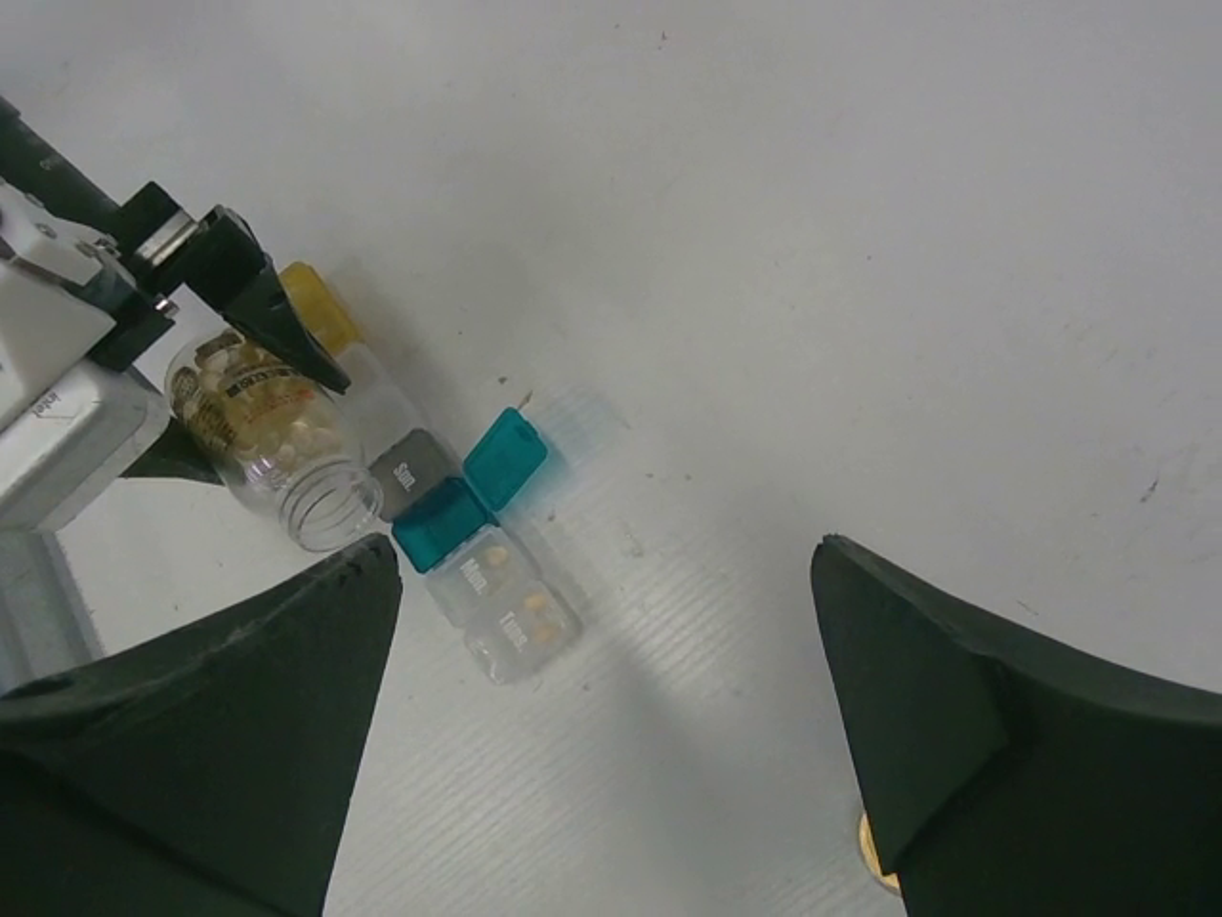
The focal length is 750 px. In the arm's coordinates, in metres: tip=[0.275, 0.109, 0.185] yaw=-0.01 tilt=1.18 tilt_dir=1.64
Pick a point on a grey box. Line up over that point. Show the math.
Grey box: at (417, 463)
Spot straight below the gripper: (682, 623)
Gap right in the picture ≈ -0.113 m
Gap up in the picture ≈ 0.068 m
Picture right, in the arm's axes = (cos(yaw), sin(yaw)) = (cos(-0.01), sin(-0.01)) = (1.000, -0.010)
Picture up, in the arm's axes = (-sin(yaw), cos(yaw)) = (0.010, 1.000)
Move = gap right × picture right + gap up × picture up = -0.113 × (1.000, -0.010) + 0.068 × (0.010, 1.000) = (-0.112, 0.069) m
New position = tip + move = (0.275, 0.109) + (-0.112, 0.069) = (0.163, 0.178) m
Distance to move = √((-0.112)² + 0.069²) = 0.132 m
Lined up already (within 0.02 m)? 0.132 ≥ 0.02, so no
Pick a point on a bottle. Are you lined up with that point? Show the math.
Bottle: at (277, 440)
Spot straight below the gripper: (682, 623)
Gap right in the picture ≈ -0.136 m
Gap up in the picture ≈ 0.059 m
Picture right, in the arm's axes = (cos(yaw), sin(yaw)) = (cos(-0.01), sin(-0.01)) = (1.000, -0.010)
Picture up, in the arm's axes = (-sin(yaw), cos(yaw)) = (0.010, 1.000)
Move = gap right × picture right + gap up × picture up = -0.136 × (1.000, -0.010) + 0.059 × (0.010, 1.000) = (-0.135, 0.060) m
New position = tip + move = (0.275, 0.109) + (-0.135, 0.060) = (0.140, 0.169) m
Distance to move = √((-0.135)² + 0.060²) = 0.148 m
Lined up (within 0.02 m)? 0.148 ≥ 0.02, so no
